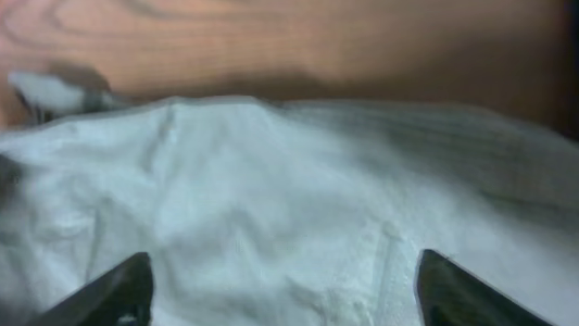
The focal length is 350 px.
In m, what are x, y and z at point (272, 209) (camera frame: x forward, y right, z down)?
(0.258, -0.013, 0.033)

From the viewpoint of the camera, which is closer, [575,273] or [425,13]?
[575,273]

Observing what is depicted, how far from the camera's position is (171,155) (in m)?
0.284

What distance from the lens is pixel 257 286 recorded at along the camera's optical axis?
0.838 feet

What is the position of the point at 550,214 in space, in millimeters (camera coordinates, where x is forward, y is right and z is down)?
(196, 143, 28)

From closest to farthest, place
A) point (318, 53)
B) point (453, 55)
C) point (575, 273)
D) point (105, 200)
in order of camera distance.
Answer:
point (575, 273), point (453, 55), point (318, 53), point (105, 200)

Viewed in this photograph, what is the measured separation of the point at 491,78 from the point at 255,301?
216 mm

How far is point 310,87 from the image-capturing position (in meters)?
0.259

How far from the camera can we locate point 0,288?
13.45 inches

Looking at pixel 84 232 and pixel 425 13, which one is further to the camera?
pixel 84 232

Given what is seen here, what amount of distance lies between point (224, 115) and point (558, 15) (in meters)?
0.224

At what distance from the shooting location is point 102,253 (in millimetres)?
305

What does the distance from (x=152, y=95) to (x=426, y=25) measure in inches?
8.97

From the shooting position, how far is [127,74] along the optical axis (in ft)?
1.050

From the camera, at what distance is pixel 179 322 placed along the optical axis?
10.72 inches

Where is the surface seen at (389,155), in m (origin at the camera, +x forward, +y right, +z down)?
(0.226, 0.064, -0.005)

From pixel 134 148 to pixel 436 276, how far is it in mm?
269

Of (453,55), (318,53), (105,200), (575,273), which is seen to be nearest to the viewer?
(575,273)

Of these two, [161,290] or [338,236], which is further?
[161,290]

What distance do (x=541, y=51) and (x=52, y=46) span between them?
432mm

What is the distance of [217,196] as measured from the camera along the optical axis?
27.4cm

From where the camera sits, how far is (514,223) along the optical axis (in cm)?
20.2

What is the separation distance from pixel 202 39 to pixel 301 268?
203 millimetres
